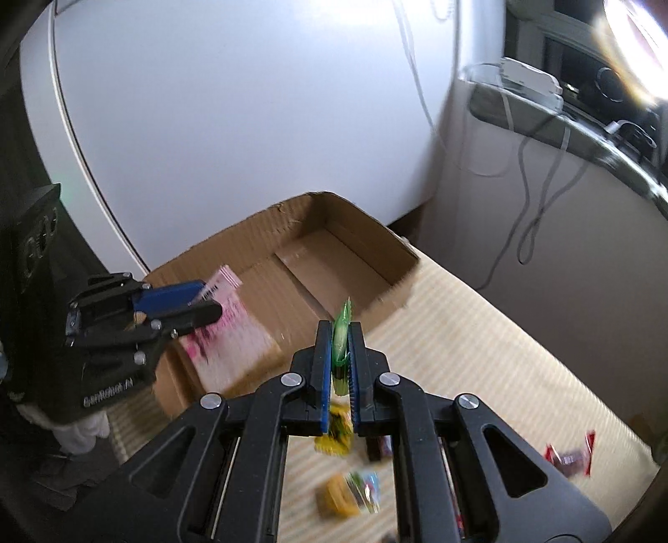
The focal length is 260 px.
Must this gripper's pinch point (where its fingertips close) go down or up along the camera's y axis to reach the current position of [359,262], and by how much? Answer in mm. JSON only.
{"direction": "up", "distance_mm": 38}

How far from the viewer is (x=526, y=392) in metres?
0.182

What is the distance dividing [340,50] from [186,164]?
9.37 inches

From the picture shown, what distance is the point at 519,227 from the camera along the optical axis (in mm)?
457

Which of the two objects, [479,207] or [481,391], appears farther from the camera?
[479,207]

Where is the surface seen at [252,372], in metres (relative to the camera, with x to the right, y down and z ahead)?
(-0.068, 0.089, 0.188)

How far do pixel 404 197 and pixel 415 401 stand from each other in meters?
0.534

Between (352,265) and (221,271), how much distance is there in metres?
0.168

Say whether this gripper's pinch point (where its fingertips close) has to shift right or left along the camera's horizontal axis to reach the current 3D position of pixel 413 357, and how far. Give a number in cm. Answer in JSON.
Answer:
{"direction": "right", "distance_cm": 7.3}

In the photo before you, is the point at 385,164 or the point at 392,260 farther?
the point at 385,164

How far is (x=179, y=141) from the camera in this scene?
20.7cm

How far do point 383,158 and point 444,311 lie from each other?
0.980 feet

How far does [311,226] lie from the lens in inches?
13.35

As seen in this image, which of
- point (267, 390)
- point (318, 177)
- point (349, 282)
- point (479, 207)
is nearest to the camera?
point (267, 390)

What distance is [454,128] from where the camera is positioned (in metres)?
0.471

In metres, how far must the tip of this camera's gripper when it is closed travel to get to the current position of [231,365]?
0.117

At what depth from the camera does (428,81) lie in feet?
1.217

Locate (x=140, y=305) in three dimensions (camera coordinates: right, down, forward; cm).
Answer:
(-13.6, 2.9, 13.9)

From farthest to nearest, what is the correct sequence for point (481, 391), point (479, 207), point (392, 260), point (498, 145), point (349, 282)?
point (479, 207) > point (498, 145) > point (349, 282) > point (392, 260) > point (481, 391)

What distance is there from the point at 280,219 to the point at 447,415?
28.6 cm

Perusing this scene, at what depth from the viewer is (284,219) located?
1.024ft

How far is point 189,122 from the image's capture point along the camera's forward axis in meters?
0.202

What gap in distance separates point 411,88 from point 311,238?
1.052 feet

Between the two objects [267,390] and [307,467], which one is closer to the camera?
[267,390]

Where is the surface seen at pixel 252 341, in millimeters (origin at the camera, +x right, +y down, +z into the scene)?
(-71, 65, 202)

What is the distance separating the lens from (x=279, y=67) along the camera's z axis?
22.2 cm

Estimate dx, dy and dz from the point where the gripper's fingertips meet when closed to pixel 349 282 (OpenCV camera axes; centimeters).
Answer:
(1.4, -1.5, 15.7)
